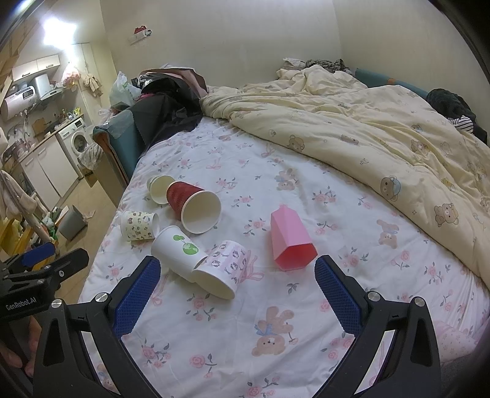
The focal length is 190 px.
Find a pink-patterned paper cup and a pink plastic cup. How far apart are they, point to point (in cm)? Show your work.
Pink-patterned paper cup: pixel (224, 269), depth: about 23.6 cm
Pink plastic cup: pixel (291, 242), depth: about 24.7 cm
Offset across the image: about 9.7 cm
Depth offset = 24.7 - 23.6 = 1.1 cm
Distance = sqrt(offset across the image^2 + depth offset^2) = sqrt(9.7^2 + 1.1^2) = 9.8 cm
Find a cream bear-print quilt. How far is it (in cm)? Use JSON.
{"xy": [367, 129], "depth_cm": 44.5}
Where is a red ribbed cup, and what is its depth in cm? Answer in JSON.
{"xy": [193, 208], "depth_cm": 34.3}
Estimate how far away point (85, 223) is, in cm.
118.8
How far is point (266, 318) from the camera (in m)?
0.224
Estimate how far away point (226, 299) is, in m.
0.256
